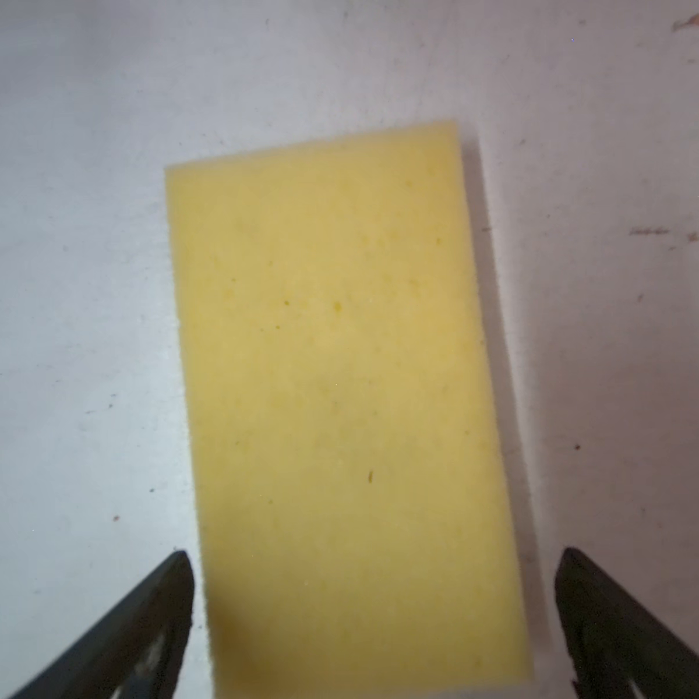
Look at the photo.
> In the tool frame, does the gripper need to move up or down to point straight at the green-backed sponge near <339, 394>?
Up
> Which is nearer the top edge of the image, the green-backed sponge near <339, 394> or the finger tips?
The green-backed sponge near <339, 394>
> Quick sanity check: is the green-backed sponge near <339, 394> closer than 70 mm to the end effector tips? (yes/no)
Yes
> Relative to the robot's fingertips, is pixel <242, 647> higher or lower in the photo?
Lower
